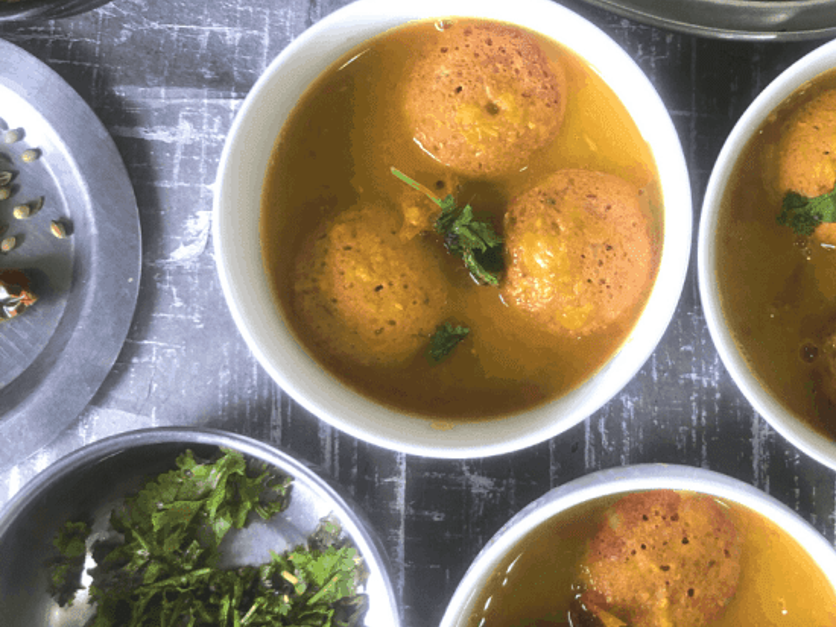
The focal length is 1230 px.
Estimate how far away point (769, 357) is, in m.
0.328
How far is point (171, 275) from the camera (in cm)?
37.0
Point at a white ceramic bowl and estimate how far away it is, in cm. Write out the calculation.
Position in the image: (251, 185)
Endpoints: (251, 345), (639, 69)
Apparent span = sqrt((639 - 251)**2 + (345 - 69)**2) = 476 px
Physical span ~ 12.1 cm
Depth = focal length * physical span / apparent span = 1230 * 12.1 / 476 = 31.3 cm
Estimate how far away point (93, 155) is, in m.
0.368
